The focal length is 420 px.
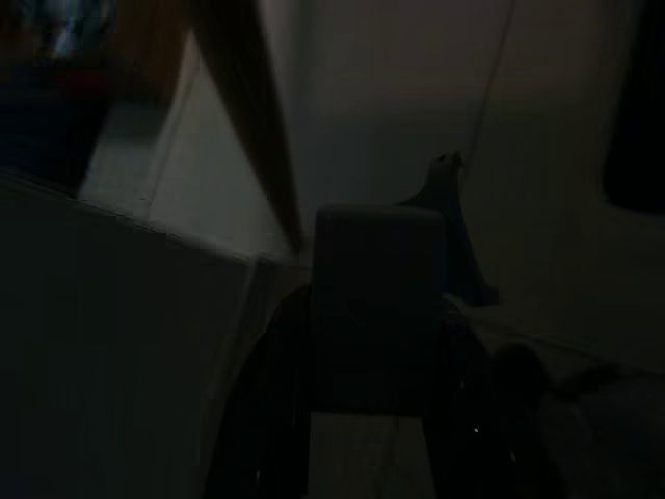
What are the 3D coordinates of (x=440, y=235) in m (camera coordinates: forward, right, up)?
(0.084, 0.021, 0.003)

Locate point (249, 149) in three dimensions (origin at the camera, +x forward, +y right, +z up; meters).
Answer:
(0.393, -0.078, 0.096)

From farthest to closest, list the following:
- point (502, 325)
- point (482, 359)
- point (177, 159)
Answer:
point (177, 159)
point (502, 325)
point (482, 359)

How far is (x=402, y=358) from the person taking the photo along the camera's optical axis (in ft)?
0.27

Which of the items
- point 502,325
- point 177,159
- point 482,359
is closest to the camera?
point 482,359

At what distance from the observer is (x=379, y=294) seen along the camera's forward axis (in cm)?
8.3

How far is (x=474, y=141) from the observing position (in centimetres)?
70.2

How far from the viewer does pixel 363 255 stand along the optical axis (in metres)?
0.08

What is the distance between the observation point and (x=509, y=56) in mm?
705

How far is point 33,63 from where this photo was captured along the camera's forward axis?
0.81 metres

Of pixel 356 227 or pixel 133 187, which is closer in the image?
pixel 356 227

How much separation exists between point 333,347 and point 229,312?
60.4cm

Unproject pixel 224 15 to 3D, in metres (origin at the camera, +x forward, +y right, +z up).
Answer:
(0.241, -0.063, 0.137)

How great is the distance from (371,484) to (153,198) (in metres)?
0.67

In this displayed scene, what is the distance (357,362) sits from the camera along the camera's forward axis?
0.08 m

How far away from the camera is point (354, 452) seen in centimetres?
66.8

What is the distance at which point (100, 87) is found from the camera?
2.834ft

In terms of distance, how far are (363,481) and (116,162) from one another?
791 mm

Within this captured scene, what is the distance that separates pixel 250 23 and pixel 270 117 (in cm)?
11.0

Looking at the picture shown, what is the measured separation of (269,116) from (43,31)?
77.6cm

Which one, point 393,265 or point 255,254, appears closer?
point 393,265

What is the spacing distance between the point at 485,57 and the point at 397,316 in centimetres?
76.2

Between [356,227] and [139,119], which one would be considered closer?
[356,227]
